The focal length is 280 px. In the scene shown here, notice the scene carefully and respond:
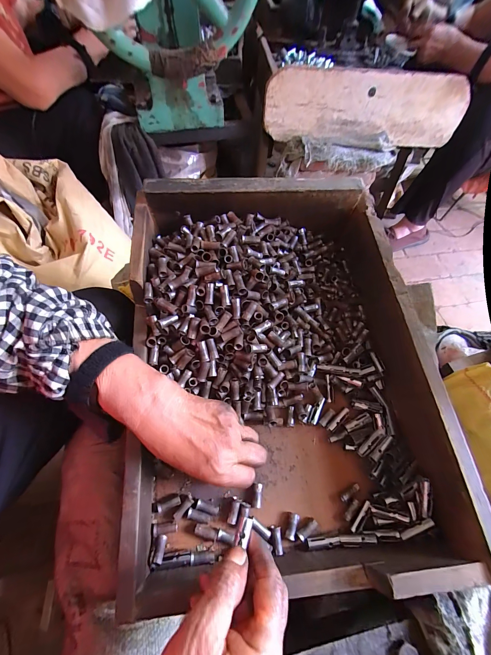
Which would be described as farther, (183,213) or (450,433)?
(183,213)

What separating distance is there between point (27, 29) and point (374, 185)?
1169 mm

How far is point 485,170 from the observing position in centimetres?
90.1

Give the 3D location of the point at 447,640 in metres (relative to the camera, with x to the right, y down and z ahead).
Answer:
(0.172, 0.267, 0.236)

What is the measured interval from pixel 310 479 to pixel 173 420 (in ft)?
0.607

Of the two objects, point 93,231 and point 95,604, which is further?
point 93,231

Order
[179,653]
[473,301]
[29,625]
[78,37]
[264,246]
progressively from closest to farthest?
[179,653] < [264,246] < [29,625] < [78,37] < [473,301]

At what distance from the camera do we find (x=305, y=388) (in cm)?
34.7

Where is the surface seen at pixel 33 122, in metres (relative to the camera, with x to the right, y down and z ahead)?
(-0.521, -0.506, 0.681)

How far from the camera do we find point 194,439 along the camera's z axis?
0.259 meters

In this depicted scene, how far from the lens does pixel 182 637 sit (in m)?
0.169

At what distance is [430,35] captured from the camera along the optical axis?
72.5cm

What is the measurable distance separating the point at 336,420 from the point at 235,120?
0.756m

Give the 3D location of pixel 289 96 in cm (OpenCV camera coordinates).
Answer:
(10.6, -55.0, 65.8)

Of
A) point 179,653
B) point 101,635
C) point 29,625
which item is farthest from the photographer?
point 29,625

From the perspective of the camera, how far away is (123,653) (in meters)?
0.241

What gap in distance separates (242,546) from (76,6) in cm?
78.4

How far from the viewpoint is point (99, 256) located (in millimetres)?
620

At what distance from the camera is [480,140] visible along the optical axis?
2.503 ft

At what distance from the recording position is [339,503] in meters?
0.319

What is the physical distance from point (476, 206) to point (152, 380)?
4.946ft

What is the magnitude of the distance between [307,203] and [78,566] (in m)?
0.509
